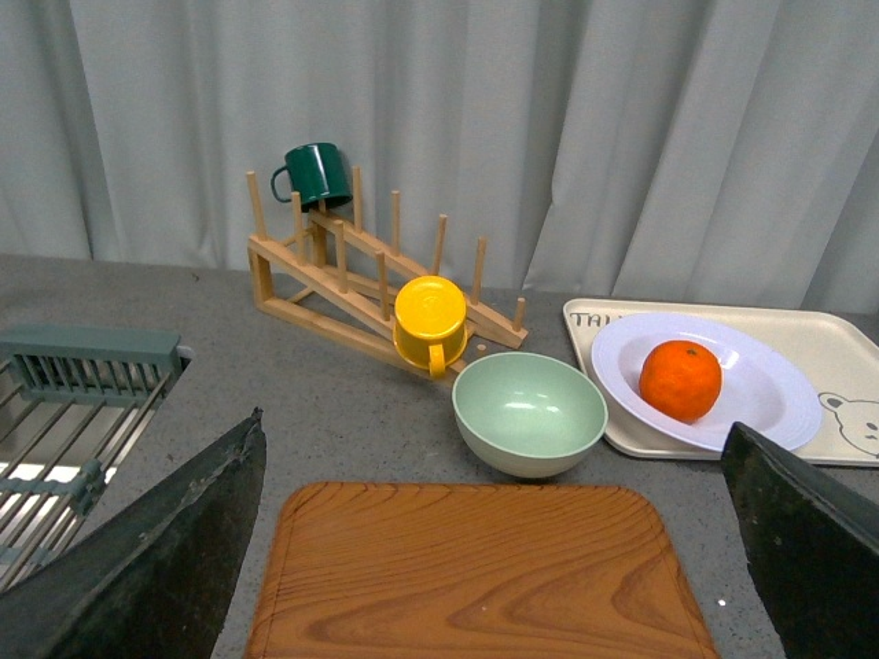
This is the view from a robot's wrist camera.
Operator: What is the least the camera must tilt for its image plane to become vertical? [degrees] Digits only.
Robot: 33
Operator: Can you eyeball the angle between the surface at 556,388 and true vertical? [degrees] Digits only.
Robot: 28
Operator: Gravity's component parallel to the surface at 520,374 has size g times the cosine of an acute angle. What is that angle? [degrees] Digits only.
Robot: 27
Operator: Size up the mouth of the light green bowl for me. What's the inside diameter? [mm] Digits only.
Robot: 130
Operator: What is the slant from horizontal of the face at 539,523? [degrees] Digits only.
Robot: 2
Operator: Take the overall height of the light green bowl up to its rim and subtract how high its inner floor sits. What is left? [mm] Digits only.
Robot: 50
